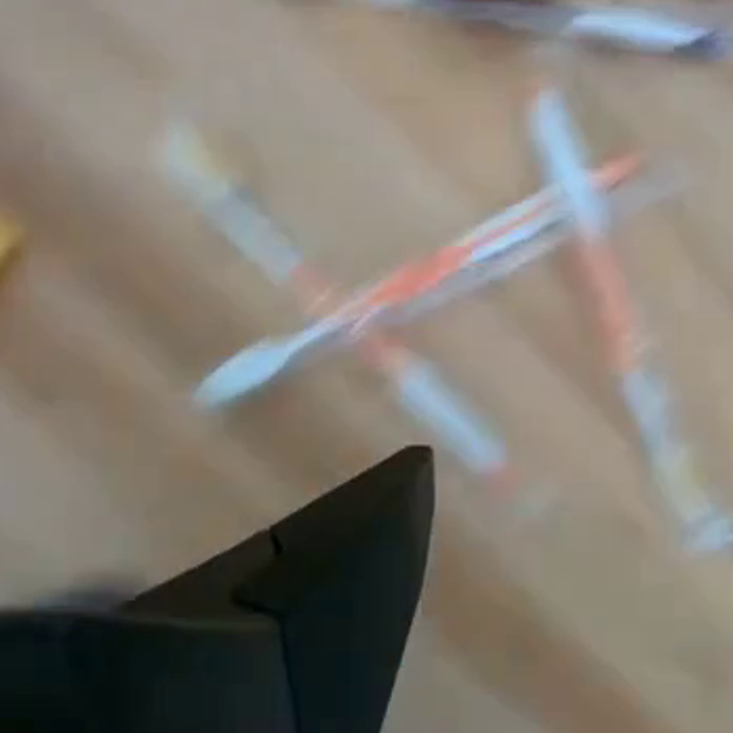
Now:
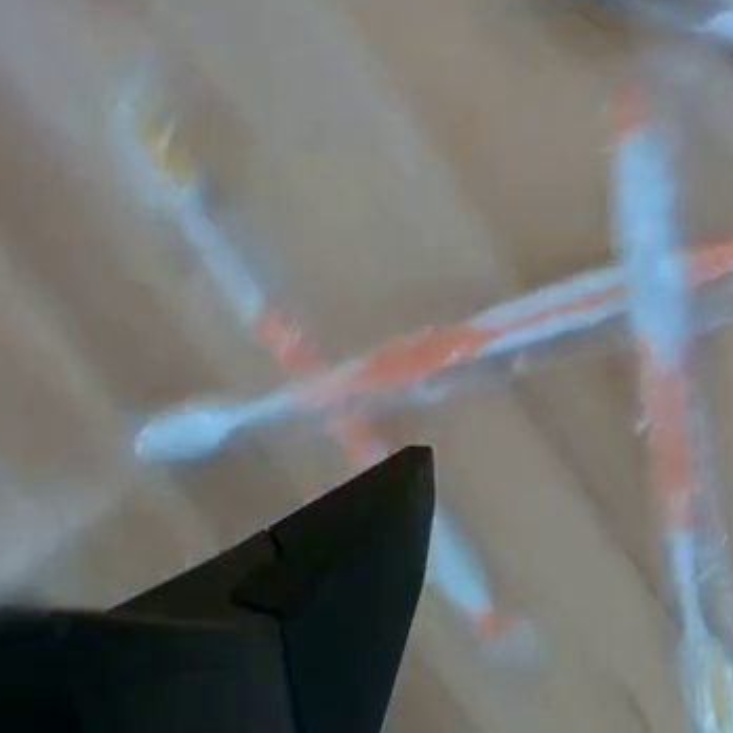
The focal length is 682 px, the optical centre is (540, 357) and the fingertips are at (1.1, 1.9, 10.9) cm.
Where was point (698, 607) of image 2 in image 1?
[662, 429]
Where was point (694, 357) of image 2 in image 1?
[614, 237]
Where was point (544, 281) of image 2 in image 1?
[501, 205]
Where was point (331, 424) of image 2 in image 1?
[362, 337]
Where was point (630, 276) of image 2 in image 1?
[560, 189]
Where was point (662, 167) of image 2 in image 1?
[563, 115]
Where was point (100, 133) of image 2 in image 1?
[146, 164]
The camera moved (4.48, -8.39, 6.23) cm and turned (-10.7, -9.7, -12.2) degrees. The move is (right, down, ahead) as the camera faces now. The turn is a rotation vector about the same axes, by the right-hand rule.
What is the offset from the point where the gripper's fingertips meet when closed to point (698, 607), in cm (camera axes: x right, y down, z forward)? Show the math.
In image 1: (662, 429)
Lens distortion: small
With the camera's turn undone = (662, 429) rotated by (10.7, 9.7, 12.2) degrees = (779, 340)
Disparity in y = 340 - 607 = -267 px
Pixels from centre = 340 - 357 = -17 px
Depth = (focal length * move down - pixels from centre * move ahead) / disparity = (682 * (-8.39) - (-17) * 6.23) / (-267) = (-5721.98 - (-105.91)) / (-267) = -5616.07 / (-267) = 21.0 cm
Right of the camera = (x - centre x) * depth / focal length = (698 - 540) * 21.0 / 682 = 4.9 cm
Down from the camera = (y - centre y) * depth / focal length = (607 - 357) * 21.0 / 682 = 7.7 cm
From the fingertips = (right, down, depth) - fingertips = (4.9, 7.7, 21.0) - (1.1, 1.9, 10.9) = (3.8, 5.8, 10.1) cm
Between the fingers? no
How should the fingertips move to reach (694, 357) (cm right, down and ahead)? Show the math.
In image 1: (614, 237)
Lens distortion: small
With the camera's turn undone = (614, 237) rotated by (10.7, 9.7, 12.2) degrees = (781, 126)
Disparity in y = 126 - 357 = -231 px
Pixels from centre = 126 - 357 = -231 px
Depth = (focal length * move down - pixels from centre * move ahead) / disparity = (682 * (-8.39) - (-231) * 6.23) / (-231) = (-5721.98 - (-1439.13)) / (-231) = -4282.85 / (-231) = 18.5 cm
Right of the camera = (x - centre x) * depth / focal length = (694 - 540) * 18.5 / 682 = 4.2 cm
Down from the camera = (y - centre y) * depth / focal length = (357 - 357) * 18.5 / 682 = 0.0 cm
From the fingertips = (right, down, depth) - fingertips = (4.2, 0.0, 18.5) - (1.1, 1.9, 10.9) = (3.1, -1.9, 7.6) cm
Between the fingers? no
